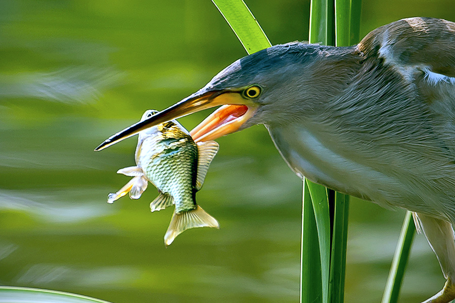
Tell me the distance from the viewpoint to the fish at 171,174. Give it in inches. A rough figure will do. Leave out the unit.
11

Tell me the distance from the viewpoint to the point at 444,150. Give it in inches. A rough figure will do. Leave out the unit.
9

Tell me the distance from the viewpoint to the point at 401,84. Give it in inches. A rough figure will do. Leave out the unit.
10

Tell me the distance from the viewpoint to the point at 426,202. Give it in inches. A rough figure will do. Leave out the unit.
10

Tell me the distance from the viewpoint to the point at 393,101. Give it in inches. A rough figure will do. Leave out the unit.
9

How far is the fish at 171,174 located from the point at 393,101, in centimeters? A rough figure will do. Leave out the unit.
9

